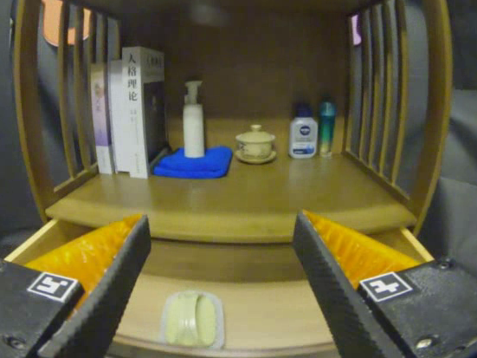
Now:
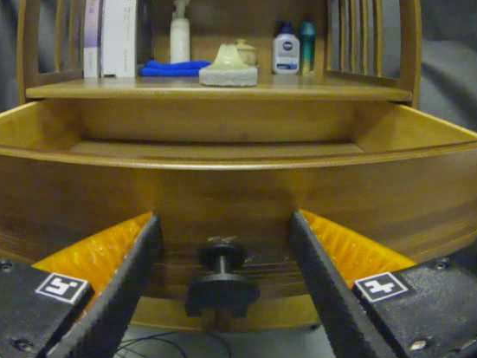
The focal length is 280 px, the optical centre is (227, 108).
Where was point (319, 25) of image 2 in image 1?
[340, 102]
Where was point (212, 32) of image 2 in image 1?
[227, 114]
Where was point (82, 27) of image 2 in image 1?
[91, 124]
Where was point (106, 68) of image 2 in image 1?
[119, 167]
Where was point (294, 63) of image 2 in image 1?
[311, 147]
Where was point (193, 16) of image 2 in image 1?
[206, 97]
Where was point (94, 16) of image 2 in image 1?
[102, 113]
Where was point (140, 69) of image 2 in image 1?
[153, 169]
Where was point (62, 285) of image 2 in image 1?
on the gripper
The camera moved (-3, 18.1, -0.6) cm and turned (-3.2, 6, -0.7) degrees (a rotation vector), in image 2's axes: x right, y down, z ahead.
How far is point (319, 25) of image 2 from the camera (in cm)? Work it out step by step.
Same point in image 1: (340, 102)
Lens distortion: too large to triangulate
Estimated depth ≈ 64.4 cm
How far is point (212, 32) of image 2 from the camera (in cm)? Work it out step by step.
Same point in image 1: (227, 114)
Lens distortion: too large to triangulate
Estimated depth ≈ 63.8 cm
